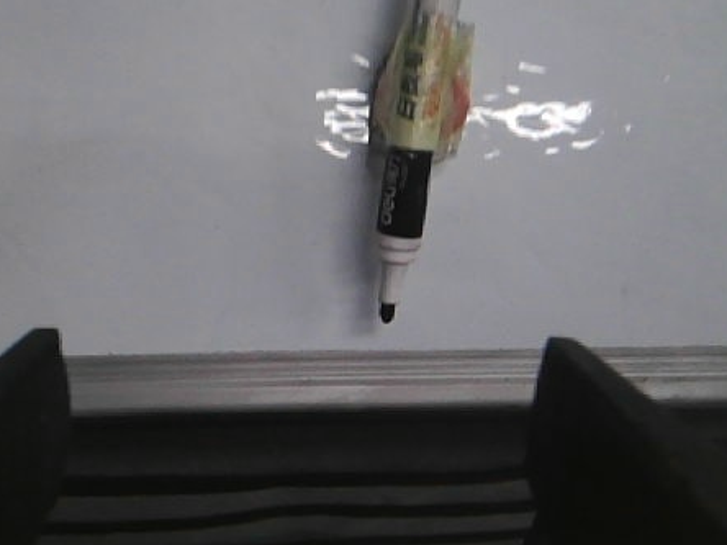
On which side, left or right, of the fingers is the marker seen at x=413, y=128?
Right
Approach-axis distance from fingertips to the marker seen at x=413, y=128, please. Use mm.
Approx. 125 millimetres
